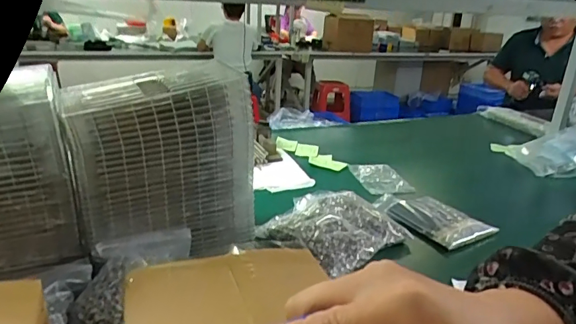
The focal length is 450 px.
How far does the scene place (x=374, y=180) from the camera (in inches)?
59.39

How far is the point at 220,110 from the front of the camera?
79.1 centimetres

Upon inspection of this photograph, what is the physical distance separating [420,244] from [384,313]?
2.944 ft

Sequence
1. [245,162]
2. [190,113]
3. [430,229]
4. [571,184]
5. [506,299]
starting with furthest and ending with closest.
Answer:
1. [571,184]
2. [430,229]
3. [245,162]
4. [190,113]
5. [506,299]

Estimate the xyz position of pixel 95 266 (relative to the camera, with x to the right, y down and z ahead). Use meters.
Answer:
(-0.318, 0.172, 0.736)

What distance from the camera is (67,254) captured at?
2.479 ft

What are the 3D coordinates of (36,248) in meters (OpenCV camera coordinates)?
(-0.411, 0.142, 0.729)

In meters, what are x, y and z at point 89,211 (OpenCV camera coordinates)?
(-0.330, 0.083, 0.741)

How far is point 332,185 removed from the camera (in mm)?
1382

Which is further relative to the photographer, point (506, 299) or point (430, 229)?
point (430, 229)

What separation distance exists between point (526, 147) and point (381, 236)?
4.438 ft

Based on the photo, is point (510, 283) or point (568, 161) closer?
point (510, 283)

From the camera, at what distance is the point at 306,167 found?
1565 millimetres

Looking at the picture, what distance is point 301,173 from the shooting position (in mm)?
1469

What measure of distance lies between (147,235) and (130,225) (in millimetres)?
37

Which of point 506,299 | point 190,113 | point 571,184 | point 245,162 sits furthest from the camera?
point 571,184

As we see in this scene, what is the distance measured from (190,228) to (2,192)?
309mm

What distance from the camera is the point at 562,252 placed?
26.5 centimetres

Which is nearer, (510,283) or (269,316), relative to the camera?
(510,283)

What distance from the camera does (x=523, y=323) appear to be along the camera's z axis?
20.8 cm

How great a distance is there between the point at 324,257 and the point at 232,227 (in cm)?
19.2

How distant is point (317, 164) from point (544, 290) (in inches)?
59.43

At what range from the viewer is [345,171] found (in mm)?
1619
